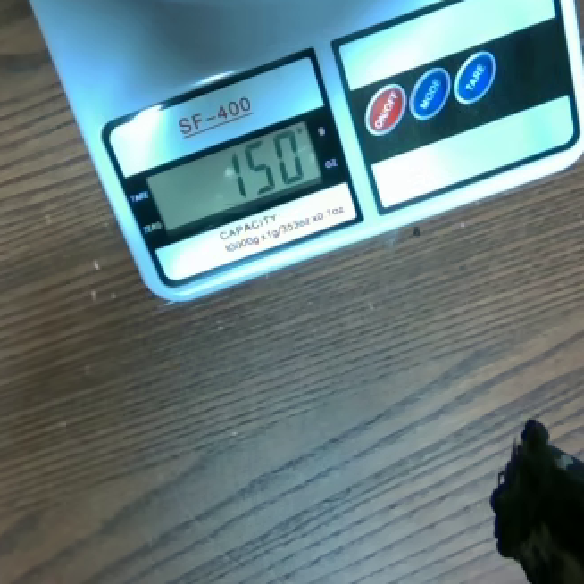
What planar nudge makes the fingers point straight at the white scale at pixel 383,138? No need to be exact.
right by 0.04 m and up by 0.03 m
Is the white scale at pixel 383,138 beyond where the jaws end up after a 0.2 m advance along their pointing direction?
no
